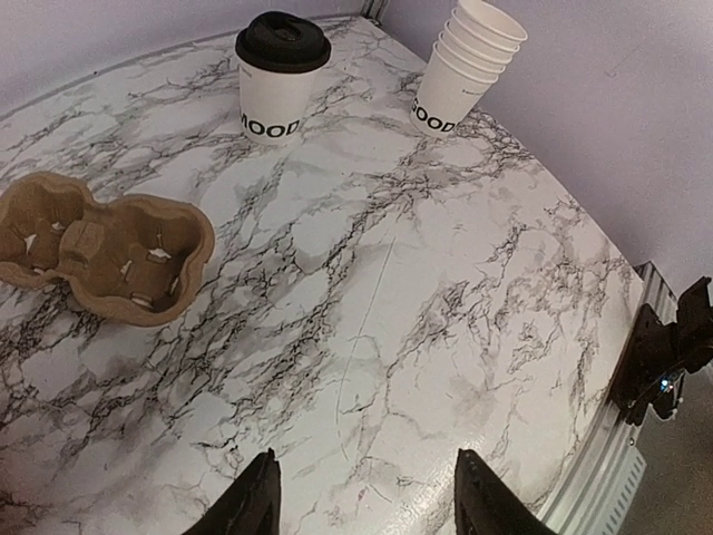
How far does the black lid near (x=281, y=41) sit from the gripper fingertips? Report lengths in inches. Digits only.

12.8

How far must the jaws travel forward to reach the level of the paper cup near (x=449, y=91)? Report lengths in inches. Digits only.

15.4

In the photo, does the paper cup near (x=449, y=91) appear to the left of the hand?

no

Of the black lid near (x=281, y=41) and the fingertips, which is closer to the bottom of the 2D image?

the fingertips

